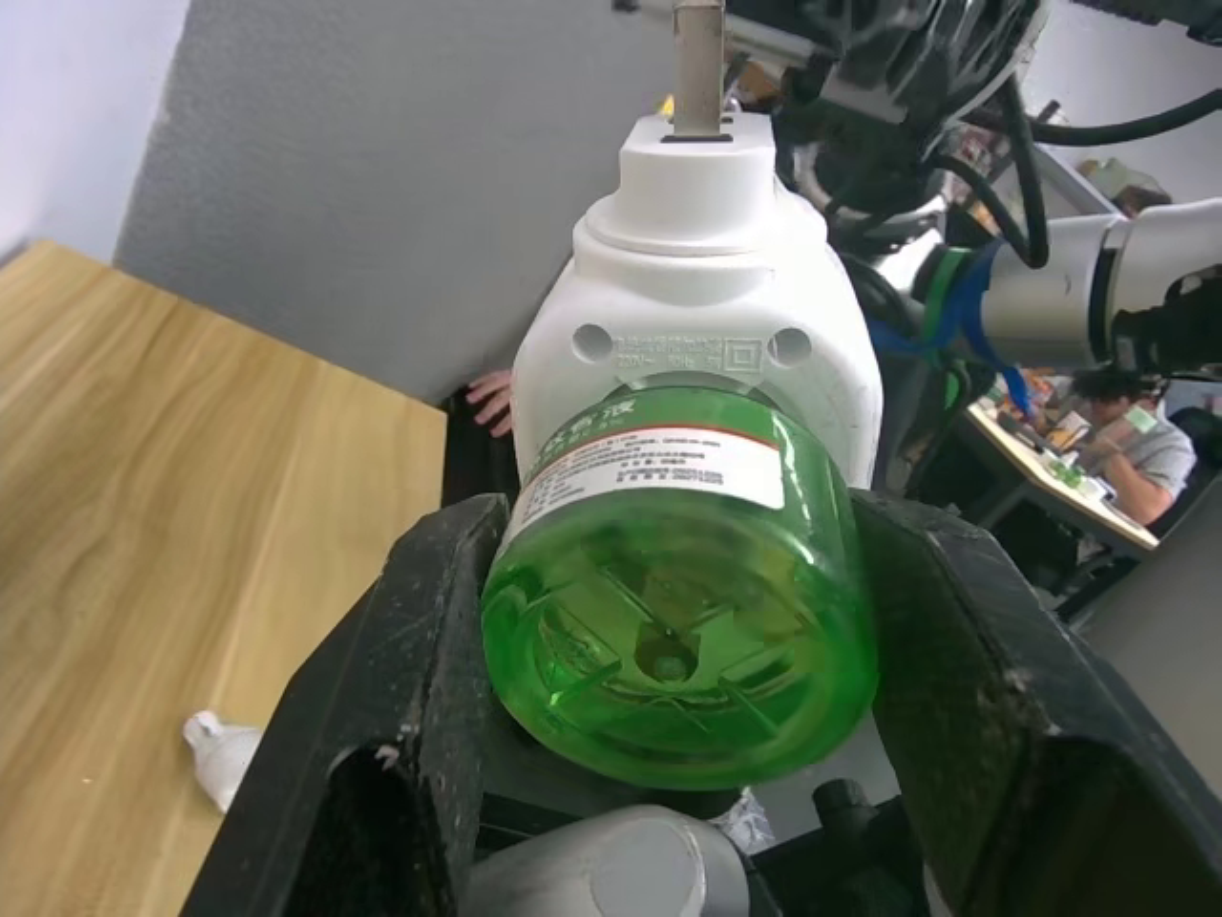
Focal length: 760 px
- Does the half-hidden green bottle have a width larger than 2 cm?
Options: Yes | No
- Yes
